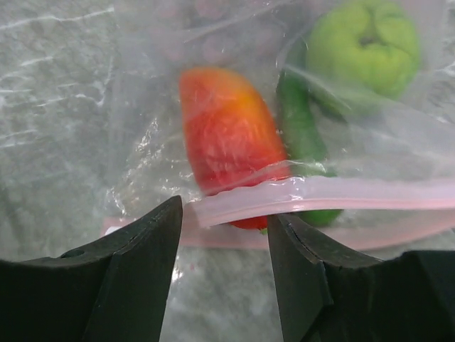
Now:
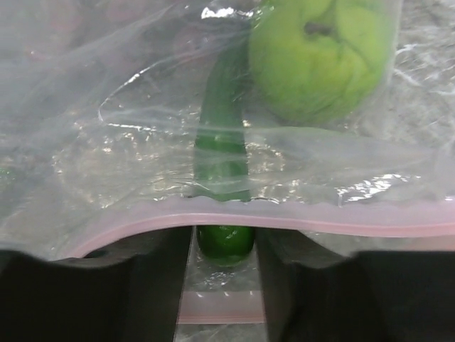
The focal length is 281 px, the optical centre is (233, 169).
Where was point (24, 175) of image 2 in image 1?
[161, 169]
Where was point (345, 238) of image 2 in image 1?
[434, 214]
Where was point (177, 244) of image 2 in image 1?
on the gripper
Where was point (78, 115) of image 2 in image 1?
hidden
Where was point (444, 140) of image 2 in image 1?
out of view
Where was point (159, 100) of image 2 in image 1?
hidden
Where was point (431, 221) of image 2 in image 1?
out of view
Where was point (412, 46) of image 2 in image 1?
out of view
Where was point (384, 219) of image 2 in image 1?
out of view
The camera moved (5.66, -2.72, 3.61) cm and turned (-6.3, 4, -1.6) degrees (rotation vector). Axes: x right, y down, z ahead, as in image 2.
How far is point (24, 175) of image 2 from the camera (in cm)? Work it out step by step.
In image 1: (161, 169)
Lens distortion: small
Without the rotation = (161, 169) rotated by (6.3, -4, 1.6) degrees = (140, 135)
Parallax in x = 140 - 24 = 116 px
Pixels from centre = 140 - 233 = -93 px
Depth = (focal length · move right - pixels from centre · move ahead) / parallax = (281 · 5.66 - (-93) · 3.61) / 116 = (1590.46 - (-335.73)) / 116 = 1926.19 / 116 = 16.6 cm
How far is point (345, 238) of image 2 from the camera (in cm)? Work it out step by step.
In image 1: (434, 214)
Lens distortion: small
Without the rotation = (434, 214) rotated by (6.3, -4, 1.6) degrees = (403, 186)
Parallax in x = 403 - 345 = 58 px
Pixels from centre = 403 - 233 = 170 px
Depth = (focal length · move right - pixels from centre · move ahead) / parallax = (281 · 5.66 - 170 · 3.61) / 58 = (1590.46 - 613.7) / 58 = 976.76 / 58 = 16.8 cm
